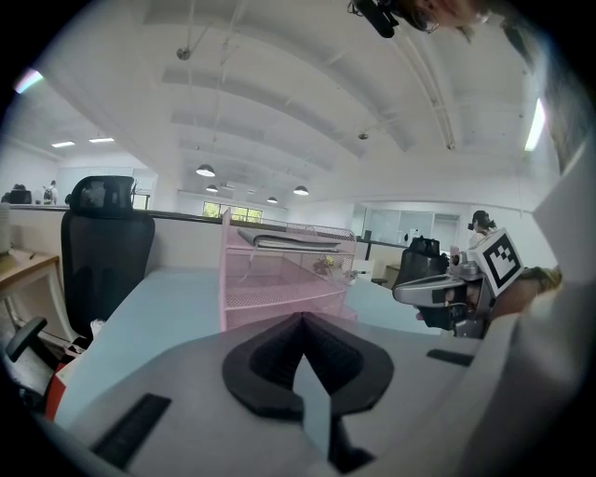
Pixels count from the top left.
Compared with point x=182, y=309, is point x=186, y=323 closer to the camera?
Yes.
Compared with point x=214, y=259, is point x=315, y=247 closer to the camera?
Yes.
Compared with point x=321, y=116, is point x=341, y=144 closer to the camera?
No.
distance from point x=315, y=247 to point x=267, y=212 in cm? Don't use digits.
Six hundred twenty centimetres.
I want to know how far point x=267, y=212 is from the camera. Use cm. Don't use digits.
Six hundred eleven centimetres.
